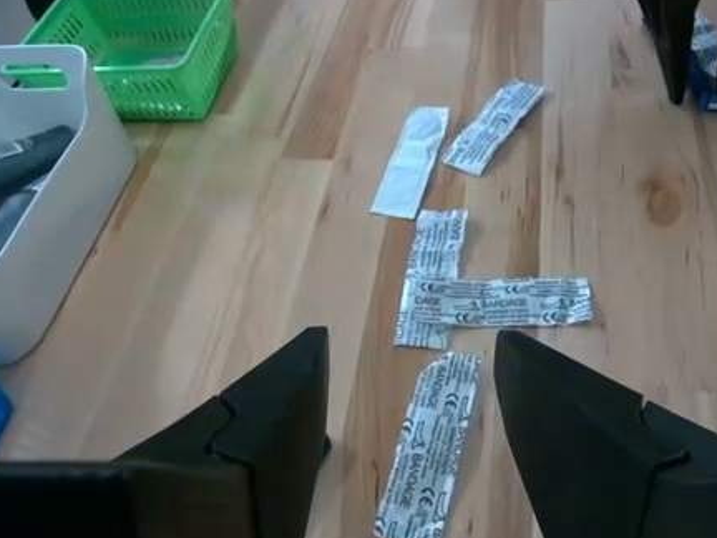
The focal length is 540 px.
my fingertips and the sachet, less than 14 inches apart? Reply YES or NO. YES
